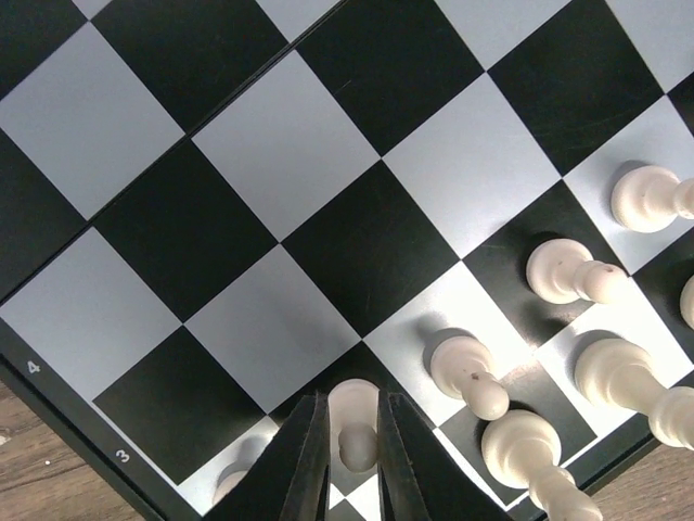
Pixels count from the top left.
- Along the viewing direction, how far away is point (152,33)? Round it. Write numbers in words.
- four inches
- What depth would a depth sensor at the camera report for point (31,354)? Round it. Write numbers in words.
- four inches
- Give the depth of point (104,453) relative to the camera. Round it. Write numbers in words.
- four inches
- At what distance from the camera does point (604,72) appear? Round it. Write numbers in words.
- four inches
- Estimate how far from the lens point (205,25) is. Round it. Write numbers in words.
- four inches
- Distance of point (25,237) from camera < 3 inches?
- no
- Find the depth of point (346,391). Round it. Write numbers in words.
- four inches
